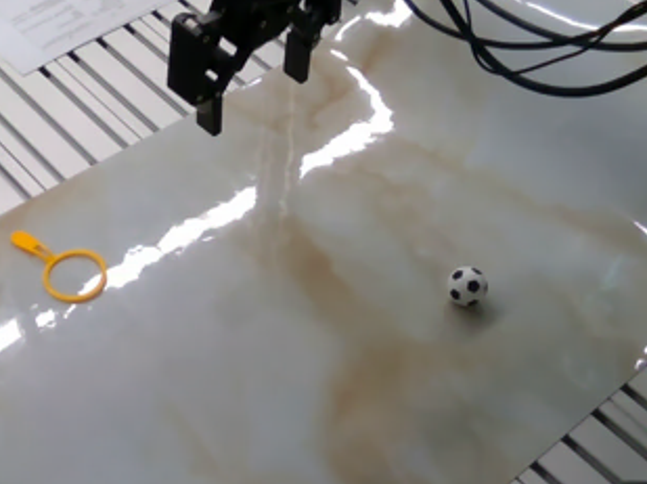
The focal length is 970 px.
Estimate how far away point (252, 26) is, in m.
0.662
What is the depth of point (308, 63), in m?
0.747
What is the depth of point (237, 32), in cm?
66.4
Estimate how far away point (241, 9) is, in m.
0.651
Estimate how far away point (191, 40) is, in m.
0.642
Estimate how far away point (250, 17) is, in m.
0.662
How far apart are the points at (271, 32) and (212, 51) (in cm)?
4.5
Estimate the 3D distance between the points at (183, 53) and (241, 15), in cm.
4.7
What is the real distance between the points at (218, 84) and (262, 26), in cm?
5.1
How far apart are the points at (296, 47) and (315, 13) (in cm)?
2.9
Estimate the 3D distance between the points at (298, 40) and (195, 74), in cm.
11.7
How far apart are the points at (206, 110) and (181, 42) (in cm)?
6.1
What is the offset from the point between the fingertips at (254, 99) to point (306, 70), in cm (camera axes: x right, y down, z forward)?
4.1, -2.4, 0.4
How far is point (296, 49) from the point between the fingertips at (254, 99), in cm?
5.0
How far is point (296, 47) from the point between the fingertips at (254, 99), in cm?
5.1
